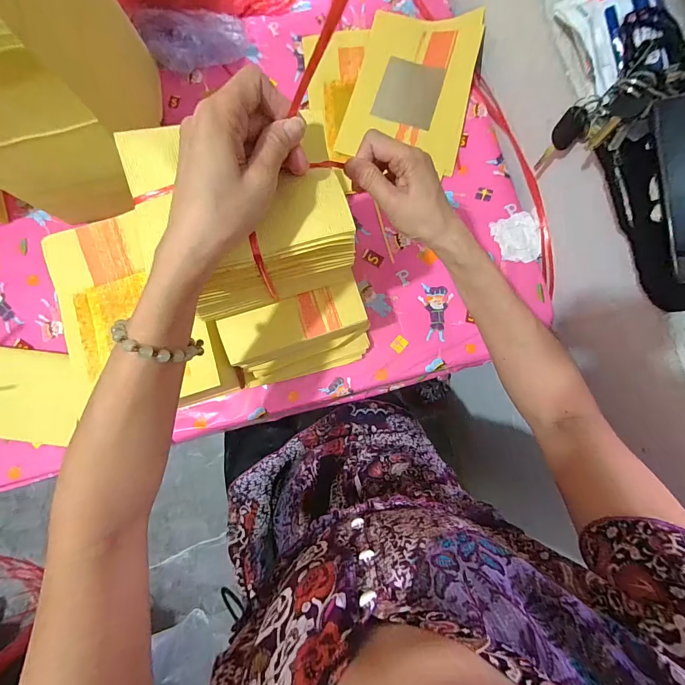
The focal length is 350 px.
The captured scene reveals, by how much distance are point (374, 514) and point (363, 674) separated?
6.96 inches

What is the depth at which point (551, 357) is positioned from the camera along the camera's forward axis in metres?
0.336

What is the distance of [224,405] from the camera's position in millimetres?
472

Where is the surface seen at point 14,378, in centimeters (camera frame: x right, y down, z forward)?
(-43.6, 4.7, 46.2)

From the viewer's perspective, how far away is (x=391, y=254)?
49.2 cm

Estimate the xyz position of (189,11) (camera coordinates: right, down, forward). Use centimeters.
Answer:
(-21.1, -45.5, 47.9)

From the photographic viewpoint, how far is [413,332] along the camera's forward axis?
476 mm

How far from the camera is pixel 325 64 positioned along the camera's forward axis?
20.23 inches

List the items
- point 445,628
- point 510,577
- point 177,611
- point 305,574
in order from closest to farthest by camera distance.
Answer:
point 445,628
point 510,577
point 305,574
point 177,611

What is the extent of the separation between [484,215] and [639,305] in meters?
0.219

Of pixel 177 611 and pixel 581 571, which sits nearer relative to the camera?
pixel 581 571

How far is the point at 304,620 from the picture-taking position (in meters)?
0.231

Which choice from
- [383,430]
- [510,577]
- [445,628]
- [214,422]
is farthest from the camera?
[383,430]

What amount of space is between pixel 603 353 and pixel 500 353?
0.575 ft

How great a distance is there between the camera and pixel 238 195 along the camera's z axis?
0.217m

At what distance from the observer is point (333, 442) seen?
22.50 inches

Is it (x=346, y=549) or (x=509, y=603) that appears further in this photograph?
(x=346, y=549)

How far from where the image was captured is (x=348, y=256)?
31.3 centimetres

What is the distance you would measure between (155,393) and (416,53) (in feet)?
1.967

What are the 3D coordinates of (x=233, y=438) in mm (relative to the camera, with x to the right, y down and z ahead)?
(-210, 184, 670)

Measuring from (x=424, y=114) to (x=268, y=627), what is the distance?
0.621 metres

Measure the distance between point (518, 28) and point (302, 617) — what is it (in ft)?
2.171

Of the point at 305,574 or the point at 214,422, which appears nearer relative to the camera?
the point at 305,574
